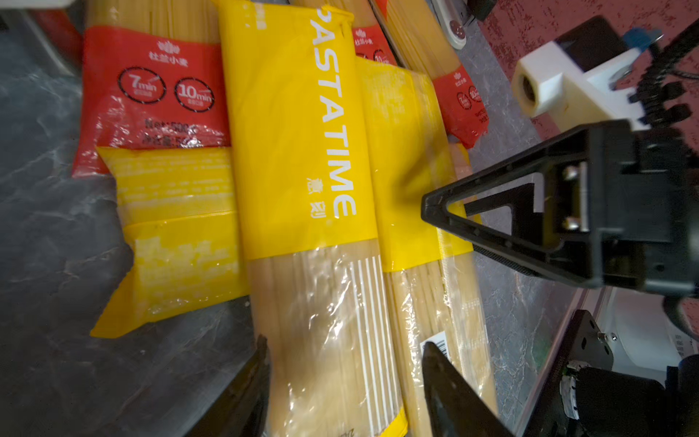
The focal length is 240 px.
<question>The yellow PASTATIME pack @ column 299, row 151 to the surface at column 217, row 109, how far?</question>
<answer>That's roughly 6.7 centimeters.</answer>
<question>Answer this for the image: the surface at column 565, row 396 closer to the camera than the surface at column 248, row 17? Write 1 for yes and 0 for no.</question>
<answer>0</answer>
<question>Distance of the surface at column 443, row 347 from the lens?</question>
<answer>Close to 16.6 centimeters.</answer>
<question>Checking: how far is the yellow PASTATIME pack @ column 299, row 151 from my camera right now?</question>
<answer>That's 13.2 centimeters.</answer>
